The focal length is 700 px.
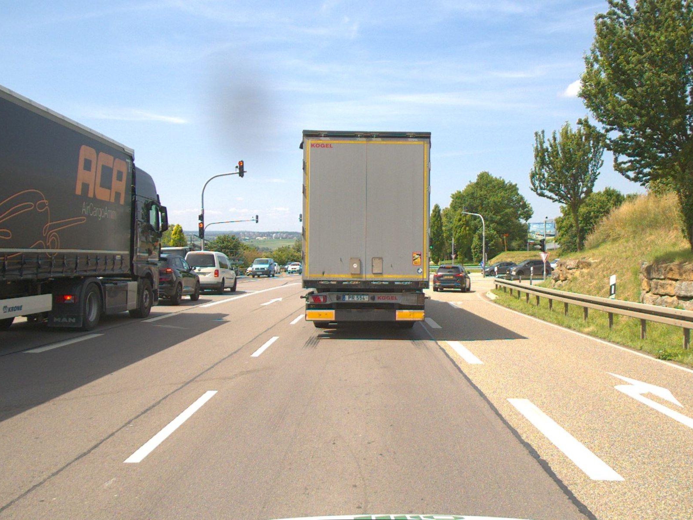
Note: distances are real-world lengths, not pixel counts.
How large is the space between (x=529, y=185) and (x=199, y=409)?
2586 centimetres

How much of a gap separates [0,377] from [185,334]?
5.52 metres

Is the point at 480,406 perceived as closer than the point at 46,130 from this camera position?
Yes

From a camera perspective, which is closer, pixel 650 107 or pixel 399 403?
pixel 399 403

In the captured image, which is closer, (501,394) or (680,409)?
(680,409)

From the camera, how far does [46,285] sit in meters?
14.5

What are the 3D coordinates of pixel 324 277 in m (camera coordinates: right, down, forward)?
(-0.43, 0.33, 13.74)

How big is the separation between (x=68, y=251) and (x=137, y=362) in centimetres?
397

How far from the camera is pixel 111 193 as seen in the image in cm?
1564

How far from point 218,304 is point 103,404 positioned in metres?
17.2

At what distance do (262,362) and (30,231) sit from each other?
4.62m

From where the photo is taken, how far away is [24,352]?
11486 millimetres

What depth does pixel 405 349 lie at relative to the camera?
12.5m

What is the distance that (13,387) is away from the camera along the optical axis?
335 inches

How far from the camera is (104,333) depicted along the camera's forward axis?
14.7 metres

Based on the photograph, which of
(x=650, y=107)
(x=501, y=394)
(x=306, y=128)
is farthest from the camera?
(x=650, y=107)

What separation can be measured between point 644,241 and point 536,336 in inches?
481

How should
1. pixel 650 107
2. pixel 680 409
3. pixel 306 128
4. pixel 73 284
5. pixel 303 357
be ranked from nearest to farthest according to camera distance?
pixel 680 409 → pixel 303 357 → pixel 306 128 → pixel 73 284 → pixel 650 107

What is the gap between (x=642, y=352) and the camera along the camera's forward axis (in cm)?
1245

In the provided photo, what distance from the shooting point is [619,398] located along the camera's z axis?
807 centimetres

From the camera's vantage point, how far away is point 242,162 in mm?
38949

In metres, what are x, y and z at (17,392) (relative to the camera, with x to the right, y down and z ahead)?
(-3.74, 1.44, 8.11)

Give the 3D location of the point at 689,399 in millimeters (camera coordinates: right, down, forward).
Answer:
(3994, 1548, 8008)
